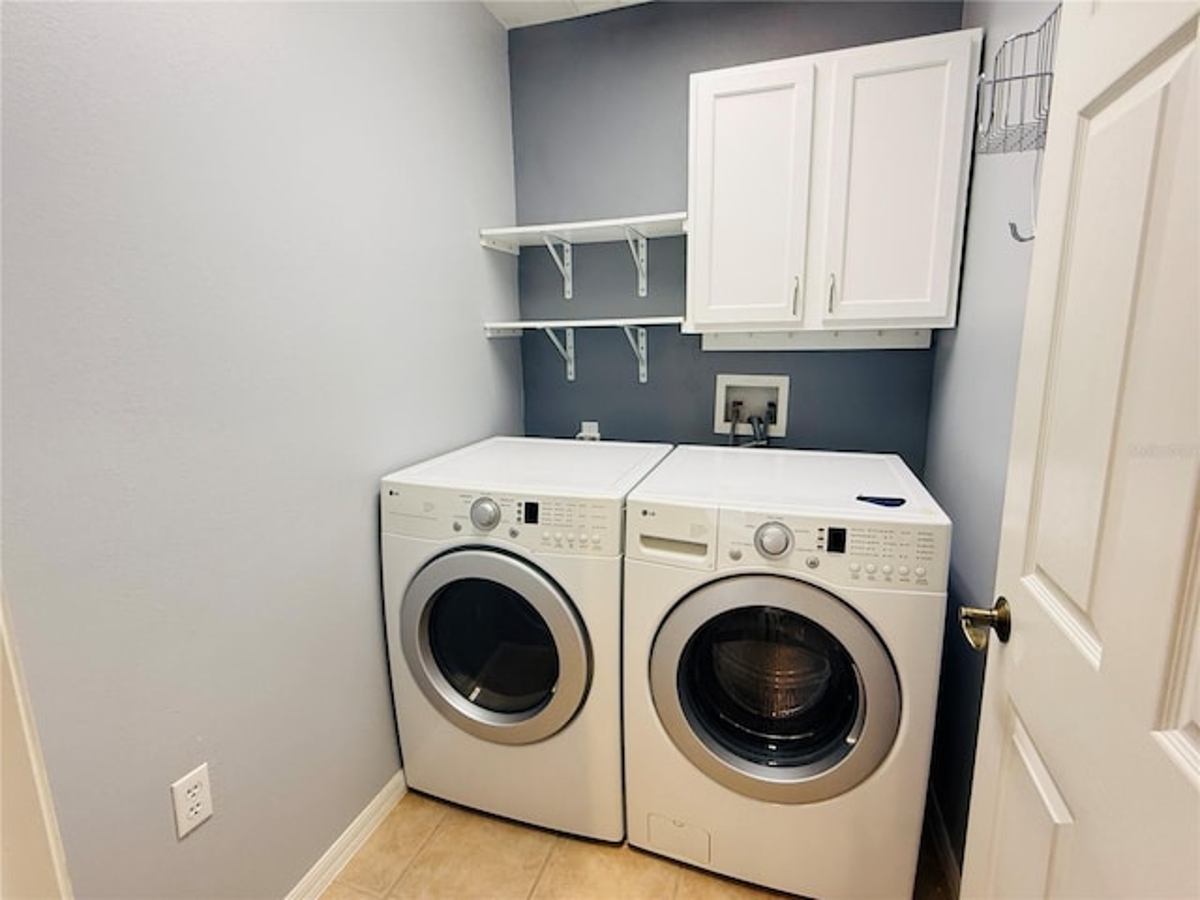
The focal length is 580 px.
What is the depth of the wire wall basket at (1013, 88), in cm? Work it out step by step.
Edge pixels: (1056, 4), (1039, 151)
Physical size ≈ 30.9 cm
Size in the image = √((1056 − 1039)² + (151 − 4)²) = 148 px
Depth = focal length × physical size ÷ size in the image = 580 × 30.9 ÷ 148 = 121.1 cm
